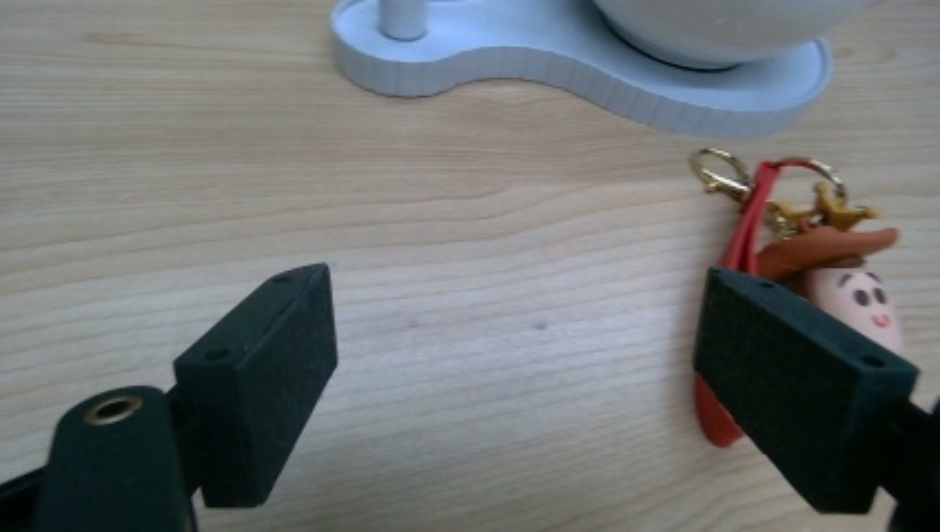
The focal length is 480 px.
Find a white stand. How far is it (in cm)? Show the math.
Pixel: (544, 41)
Opposite edges: (333, 27), (821, 91)
Apparent size = √((821 - 333)² + (91 - 27)²) = 492 px
Physical size ≈ 22.3 cm
Depth = focal length · physical size / apparent size = 480 · 22.3 / 492 = 21.8 cm
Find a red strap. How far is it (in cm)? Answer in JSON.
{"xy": [719, 428], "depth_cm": 13.2}
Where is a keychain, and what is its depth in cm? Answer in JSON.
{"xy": [814, 256], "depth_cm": 14.8}
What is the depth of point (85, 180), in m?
0.152
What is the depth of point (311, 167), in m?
0.169
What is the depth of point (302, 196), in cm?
16.2
